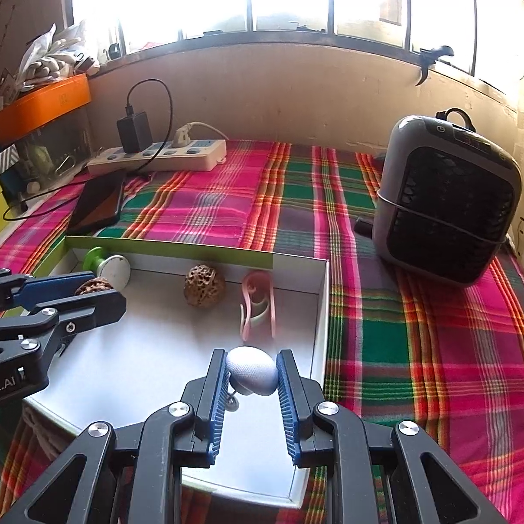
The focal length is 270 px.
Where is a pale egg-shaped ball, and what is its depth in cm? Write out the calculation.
Position in the image: (252, 372)
Edge pixels: (252, 346), (252, 393)
Size in pixels = 393 - 346 = 47 px
Real size ≈ 2.0 cm
Distance from the camera = focal length * real size / size in pixels = 270 * 2.0 / 47 = 11.5 cm
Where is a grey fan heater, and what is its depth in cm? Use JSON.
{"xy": [446, 194], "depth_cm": 14.2}
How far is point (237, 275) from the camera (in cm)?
19.9
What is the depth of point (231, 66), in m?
0.356
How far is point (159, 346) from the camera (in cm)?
17.3
